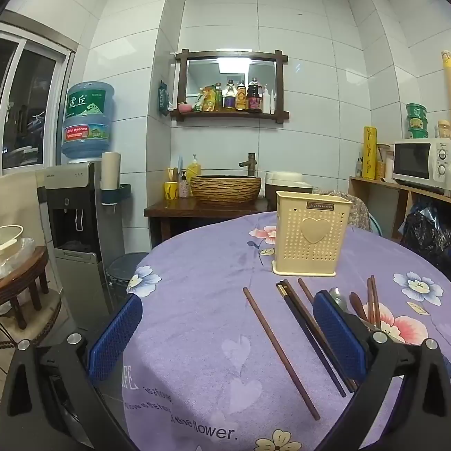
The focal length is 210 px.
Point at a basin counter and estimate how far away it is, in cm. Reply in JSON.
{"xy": [223, 194], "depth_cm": 99.3}
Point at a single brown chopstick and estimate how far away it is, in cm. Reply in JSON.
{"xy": [279, 350], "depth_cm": 22.2}
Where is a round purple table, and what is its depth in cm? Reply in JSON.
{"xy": [199, 312], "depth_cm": 29.2}
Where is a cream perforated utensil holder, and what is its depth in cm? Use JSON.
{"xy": [312, 236], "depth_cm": 36.9}
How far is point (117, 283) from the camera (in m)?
0.841
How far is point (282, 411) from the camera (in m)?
0.142
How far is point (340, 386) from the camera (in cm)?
16.0
